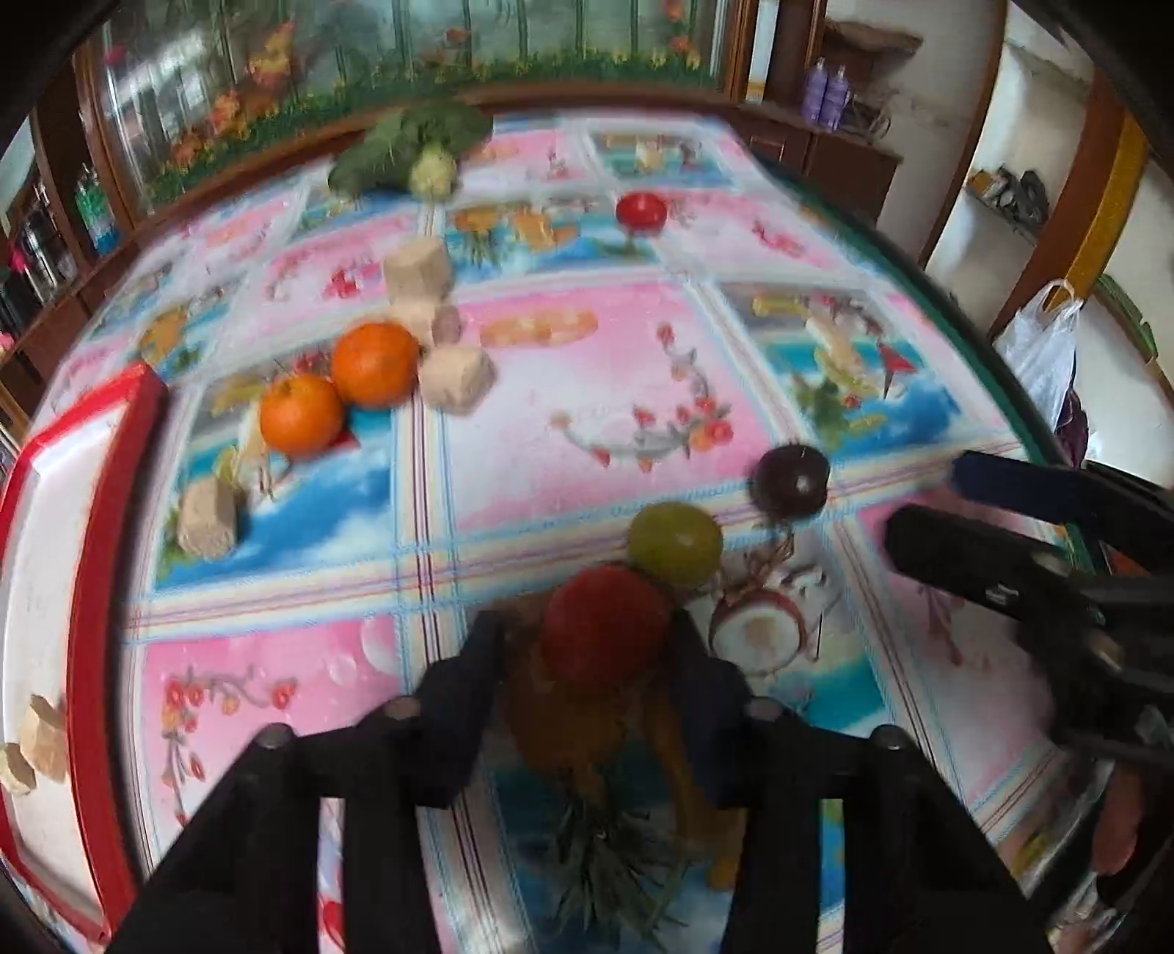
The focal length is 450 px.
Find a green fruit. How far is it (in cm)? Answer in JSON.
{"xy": [676, 541], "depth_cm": 11.9}
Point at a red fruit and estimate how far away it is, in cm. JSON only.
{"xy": [606, 624], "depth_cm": 10.1}
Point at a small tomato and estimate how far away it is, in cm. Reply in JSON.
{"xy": [640, 211], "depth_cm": 22.8}
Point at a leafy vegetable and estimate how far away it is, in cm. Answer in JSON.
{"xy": [412, 147], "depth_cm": 24.3}
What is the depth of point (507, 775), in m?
0.10
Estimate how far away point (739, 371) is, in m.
0.18
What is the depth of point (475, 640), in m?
0.11
